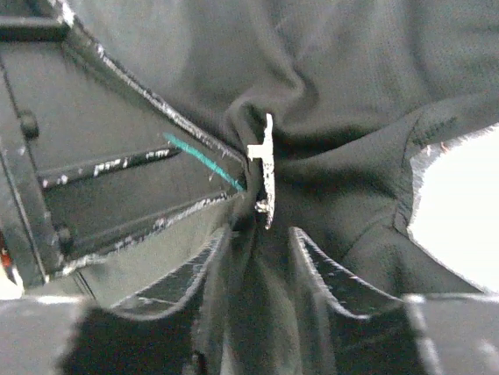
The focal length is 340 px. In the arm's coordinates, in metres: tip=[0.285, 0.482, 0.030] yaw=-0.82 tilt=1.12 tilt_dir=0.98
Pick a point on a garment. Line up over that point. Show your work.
Garment: pixel (370, 69)
Going straight down, the gripper lands at: (268, 237)
Gap right in the image ≈ 0.051 m
Gap up in the image ≈ 0.069 m
Image right, in the arm's axes = (cos(yaw), sin(yaw)) = (cos(-0.82), sin(-0.82)) = (0.682, -0.731)
Image up, in the arm's axes = (-sin(yaw), cos(yaw)) = (0.731, 0.682)
Move = gap right * image right + gap up * image up = 0.051 * (0.682, -0.731) + 0.069 * (0.731, 0.682) = (0.085, 0.010) m
Goal = tip + move = (0.285, 0.482) + (0.085, 0.010) = (0.370, 0.492) m
Distance to move = sqrt(0.085^2 + 0.010^2) = 0.086 m
Lined up before moving (within 0.02 m)? 0.086 >= 0.02, so no
